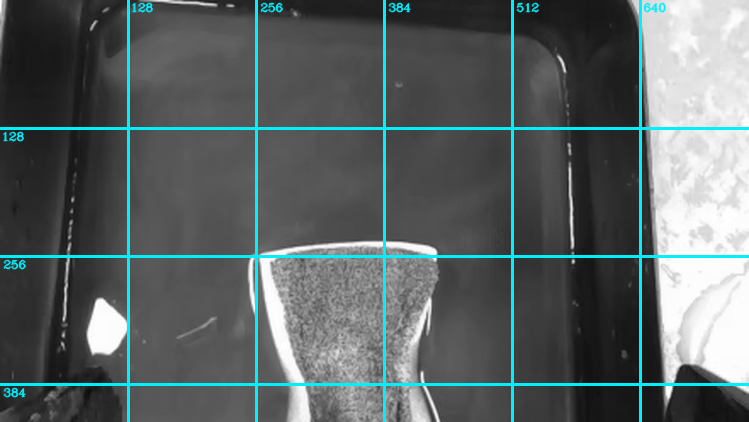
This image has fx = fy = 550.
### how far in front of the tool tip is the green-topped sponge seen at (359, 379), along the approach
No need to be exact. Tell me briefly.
2 in from the fingertips.

